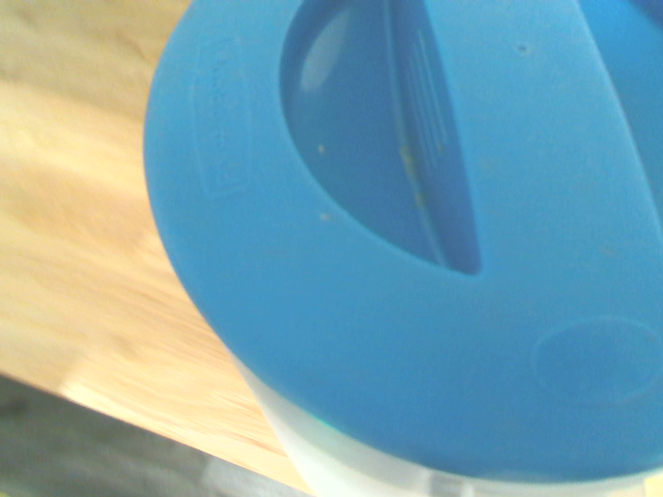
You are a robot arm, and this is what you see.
**Is point (76, 141) out past 110 centimetres from the camera?**
Nope.

**Camera distance of point (27, 303)? In centimeters, please. A rough figure will do. Spell it out.**
Forty-three centimetres.

**Distance of point (40, 350) from the lens? In centimeters, please. A rough figure will do. Spell it out.**
Forty-three centimetres.

**Given 33 centimetres, is point (81, 64) nearer the camera than that?**
Nope.

**How far are point (76, 141) and point (27, 303) from each other? In centimeters, please. A rough figure will do. Spell it out.**
Twelve centimetres.

**What is the distance between the camera and point (33, 194)? In centimeters, please. A rough figure will do. Spell it out.**
Forty-six centimetres.

